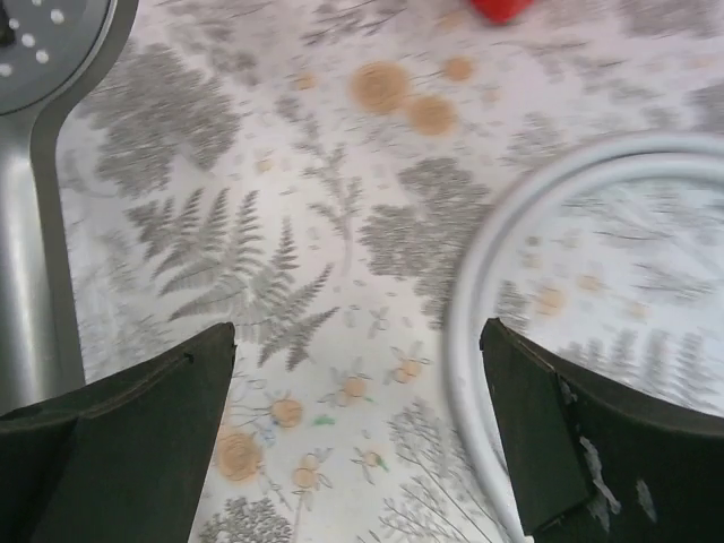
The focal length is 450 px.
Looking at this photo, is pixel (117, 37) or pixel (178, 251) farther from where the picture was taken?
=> Pixel (178, 251)
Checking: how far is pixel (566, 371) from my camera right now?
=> 100 millimeters
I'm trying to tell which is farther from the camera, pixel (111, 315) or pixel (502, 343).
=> Pixel (111, 315)
